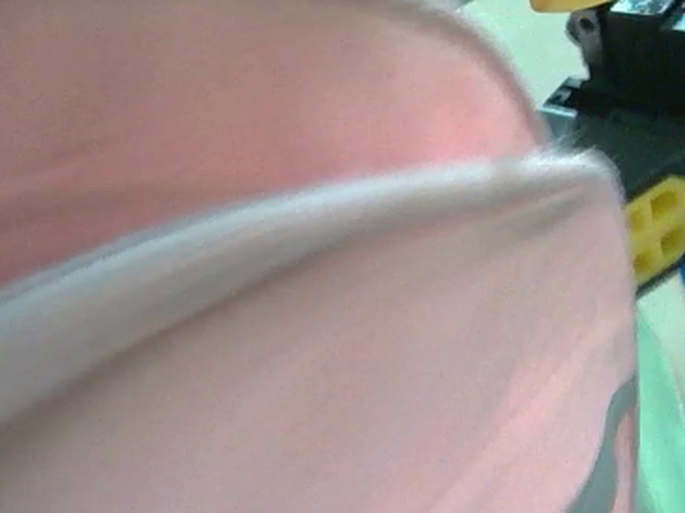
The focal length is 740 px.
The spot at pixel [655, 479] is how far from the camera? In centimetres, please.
Approximately 44.9 cm.
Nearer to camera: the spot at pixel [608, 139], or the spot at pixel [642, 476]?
That would be the spot at pixel [608, 139].
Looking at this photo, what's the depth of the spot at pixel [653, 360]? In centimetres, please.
Approximately 59.9 cm.
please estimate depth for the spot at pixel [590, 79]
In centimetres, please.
Depth: 26.3 cm.
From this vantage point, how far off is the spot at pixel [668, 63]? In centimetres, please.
Close to 23.1 cm.
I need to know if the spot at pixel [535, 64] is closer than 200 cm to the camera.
yep
